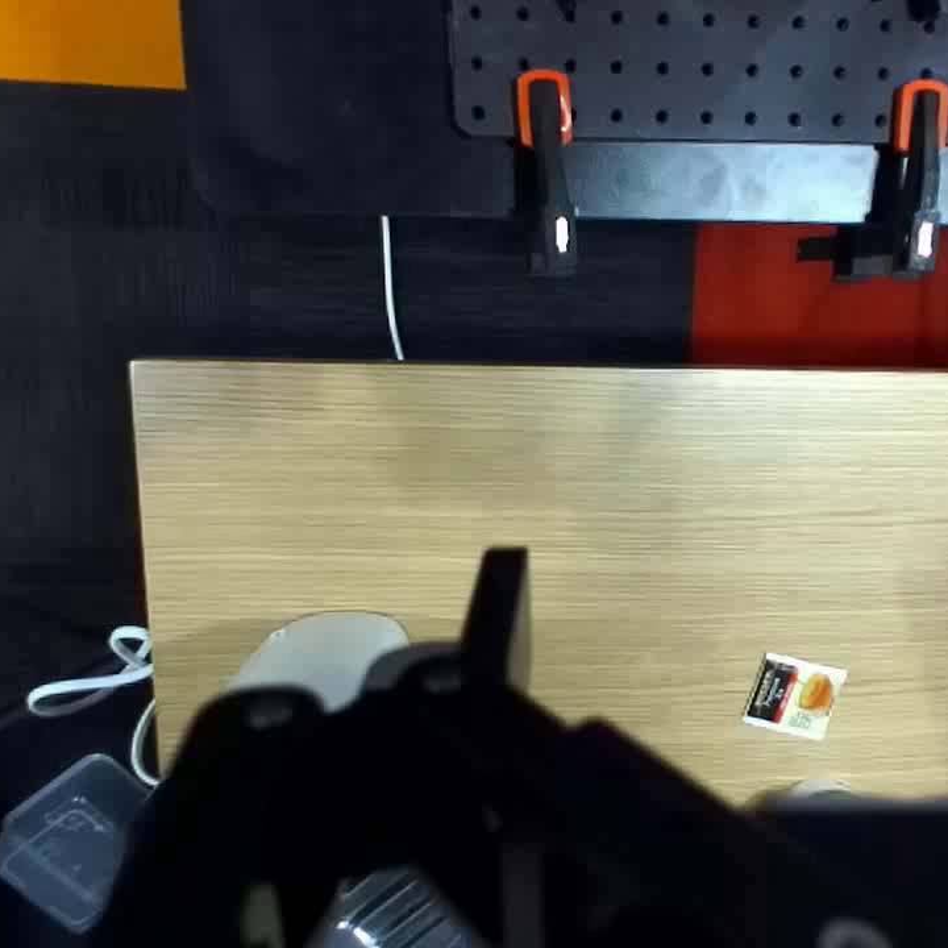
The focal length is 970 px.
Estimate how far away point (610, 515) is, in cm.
66.5
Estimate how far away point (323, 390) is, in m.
0.620
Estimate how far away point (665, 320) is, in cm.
146.1
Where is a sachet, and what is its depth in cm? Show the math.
Position in the image: (795, 695)
Edges: (754, 684), (832, 707)
Size in the image = √((832 − 754)² + (707 − 684)²) = 81 px
True size ≈ 6.4 cm
Depth = focal length × true size ÷ size in the image = 970 × 6.4 ÷ 81 = 76.6 cm
